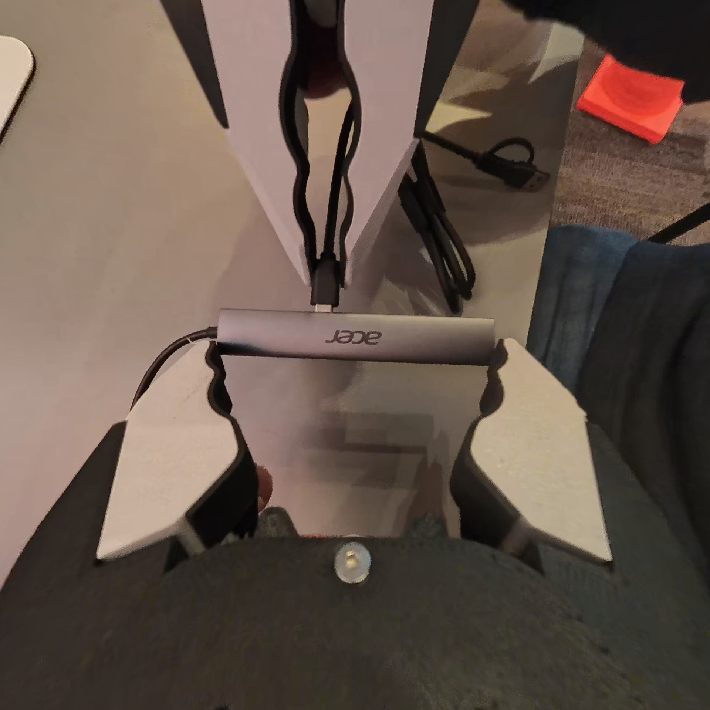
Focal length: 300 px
How far is pixel (53,471) from me, looking through this camera? Round it. Tell me briefly.
Answer:
The camera is separated from pixel (53,471) by 18 cm.
Which object lies further away from the lens, pixel (483,128) or pixel (348,425)? Tell me briefly.
Answer:
For pixel (483,128) versus pixel (348,425), the deeper object is pixel (483,128).
Pixel (614,315) or pixel (476,478): which one is farther away from the camera? Tell me briefly.
Answer:
As for pixel (614,315) and pixel (476,478), the farther away is pixel (614,315).
What distance separates pixel (70,212) from the camera? Round it. Tell me briefly.
Answer:
The z-distance from the camera to pixel (70,212) is 22 cm.
